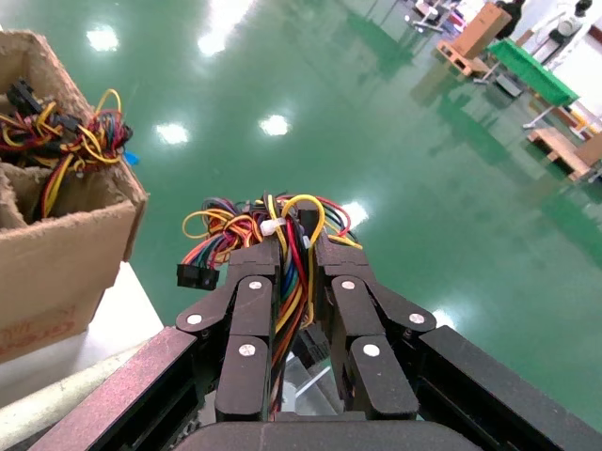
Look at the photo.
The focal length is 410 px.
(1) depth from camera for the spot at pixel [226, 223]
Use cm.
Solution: 38.2 centimetres
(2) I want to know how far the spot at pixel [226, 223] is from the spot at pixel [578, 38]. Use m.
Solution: 6.126 metres
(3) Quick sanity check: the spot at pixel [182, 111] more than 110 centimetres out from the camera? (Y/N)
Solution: Y
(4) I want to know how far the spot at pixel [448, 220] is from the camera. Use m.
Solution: 2.841 metres
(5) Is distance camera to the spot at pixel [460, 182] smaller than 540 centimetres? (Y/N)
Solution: Y
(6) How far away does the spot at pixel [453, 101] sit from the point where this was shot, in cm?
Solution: 439.4 centimetres
